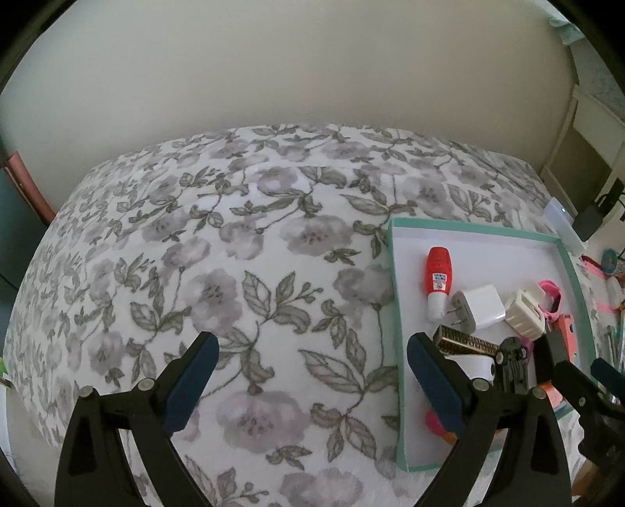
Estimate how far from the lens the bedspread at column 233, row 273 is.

24.1 cm

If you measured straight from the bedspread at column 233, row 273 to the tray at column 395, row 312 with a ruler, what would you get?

16.2 cm

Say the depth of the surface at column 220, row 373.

18.8 cm

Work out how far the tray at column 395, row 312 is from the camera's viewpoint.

19.4 cm

